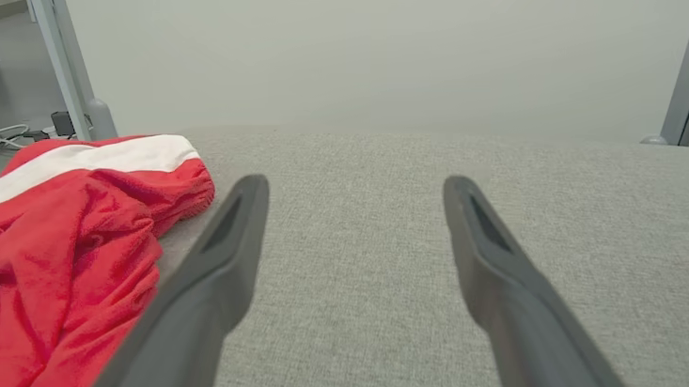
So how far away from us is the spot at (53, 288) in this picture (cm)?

23.7 centimeters.

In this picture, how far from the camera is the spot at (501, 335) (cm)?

7.3 centimeters.

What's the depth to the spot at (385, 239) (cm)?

28.8 centimeters.

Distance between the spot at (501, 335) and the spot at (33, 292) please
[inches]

9.5 inches.

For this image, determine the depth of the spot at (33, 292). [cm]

23.4 centimeters.

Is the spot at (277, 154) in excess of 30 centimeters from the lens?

Yes.

